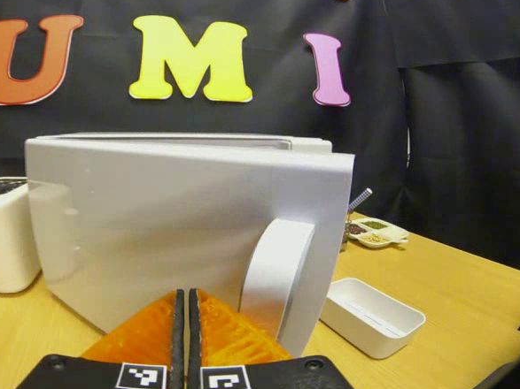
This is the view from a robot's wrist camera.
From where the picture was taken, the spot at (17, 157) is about 0.501 m away.
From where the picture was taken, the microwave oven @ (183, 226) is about 0.155 m away.
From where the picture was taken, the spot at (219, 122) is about 0.752 m away.
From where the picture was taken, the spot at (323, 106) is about 0.857 m away.
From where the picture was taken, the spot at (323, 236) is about 0.140 m away.
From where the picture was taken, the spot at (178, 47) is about 0.659 m away.
